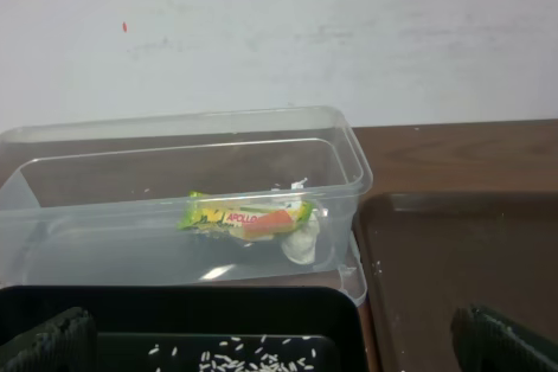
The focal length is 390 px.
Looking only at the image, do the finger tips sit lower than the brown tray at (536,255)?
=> Yes.
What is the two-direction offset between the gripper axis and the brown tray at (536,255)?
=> Go 23.8 cm right and 13.2 cm down.
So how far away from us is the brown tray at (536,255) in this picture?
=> 34.4 cm.
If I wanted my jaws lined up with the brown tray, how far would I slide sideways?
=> Roughly 23.8 cm right for the brown tray.
